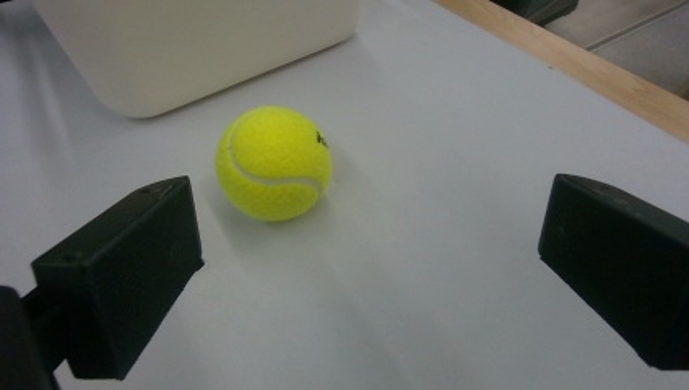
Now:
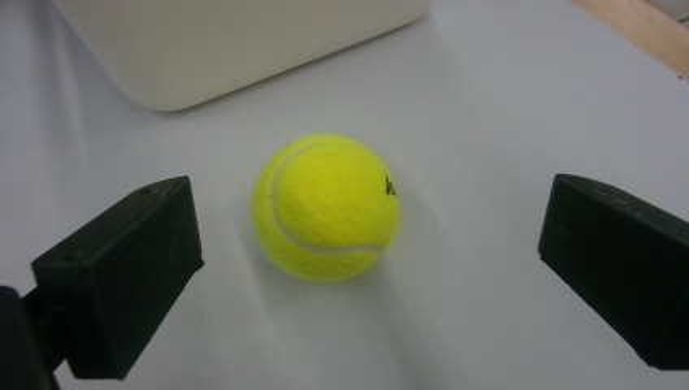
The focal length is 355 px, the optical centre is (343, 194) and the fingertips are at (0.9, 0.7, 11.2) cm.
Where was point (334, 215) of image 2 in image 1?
[278, 153]
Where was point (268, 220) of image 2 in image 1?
[229, 165]
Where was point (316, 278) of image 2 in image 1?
[272, 217]
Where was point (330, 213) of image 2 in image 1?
[274, 152]
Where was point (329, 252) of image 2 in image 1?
[276, 183]
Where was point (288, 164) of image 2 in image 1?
[241, 124]
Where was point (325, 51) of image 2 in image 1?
[273, 65]
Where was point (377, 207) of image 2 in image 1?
[310, 148]
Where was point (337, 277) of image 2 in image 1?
[288, 213]
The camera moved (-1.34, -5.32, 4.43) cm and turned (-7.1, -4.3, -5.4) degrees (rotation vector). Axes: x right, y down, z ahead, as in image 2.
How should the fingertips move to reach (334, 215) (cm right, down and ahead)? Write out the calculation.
Same point in image 1: (278, 153)
Lens distortion: small
Without the rotation = (278, 153) rotated by (7.1, 4.3, 5.4) degrees = (310, 103)
Parallax in y = 103 - 215 = -112 px
Pixels from centre = 103 - 194 = -91 px
Depth = (focal length * move down - pixels from centre * move ahead) / parallax = (355 * (-5.32) - (-91) * 4.43) / (-112) = (-1888.6 - (-403.13)) / (-112) = -1485.47 / (-112) = 13.3 cm
Right of the camera = (x - centre x) * depth / focal length = (334 - 343) * 13.3 / 355 = -0.3 cm
Down from the camera = (y - centre y) * depth / focal length = (215 - 194) * 13.3 / 355 = 0.8 cm
Offset = (right, down, depth) - fingertips = (-0.3, 0.8, 13.3) - (0.9, 0.7, 11.2) = (-1.2, 0.1, 2.1) cm
Between the fingers? no
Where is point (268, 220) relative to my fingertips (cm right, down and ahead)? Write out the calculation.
Same point in image 1: (229, 165)
Lens distortion: small
Without the rotation = (229, 165) rotated by (7.1, 4.3, 5.4) degrees = (261, 112)
Parallax in y = 112 - 220 = -108 px
Pixels from centre = 112 - 194 = -82 px
Depth = (focal length * move down - pixels from centre * move ahead) / parallax = (355 * (-5.32) - (-82) * 4.43) / (-108) = (-1888.6 - (-363.26)) / (-108) = -1525.34 / (-108) = 14.1 cm
Right of the camera = (x - centre x) * depth / focal length = (268 - 343) * 14.1 / 355 = -3.0 cm
Down from the camera = (y - centre y) * depth / focal length = (220 - 194) * 14.1 / 355 = 1.0 cm
Offset = (right, down, depth) - fingertips = (-3.0, 1.0, 14.1) - (0.9, 0.7, 11.2) = (-3.9, 0.3, 2.9) cm
Between the fingers? no
